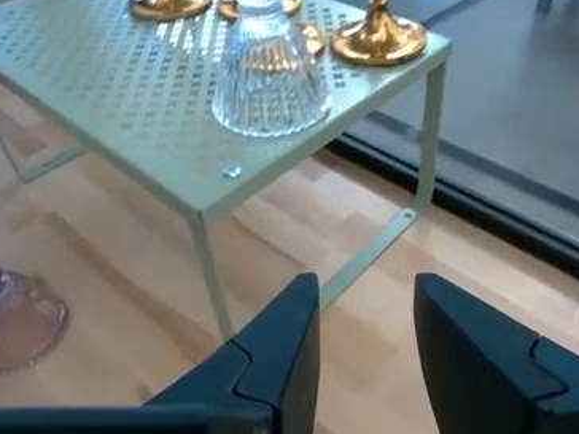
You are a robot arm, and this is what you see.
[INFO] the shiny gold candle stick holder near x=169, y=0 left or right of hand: left
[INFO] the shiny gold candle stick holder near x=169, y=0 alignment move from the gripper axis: 13.6 cm to the left, then 7.0 cm up
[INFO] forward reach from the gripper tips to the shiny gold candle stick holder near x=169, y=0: 33.8 cm
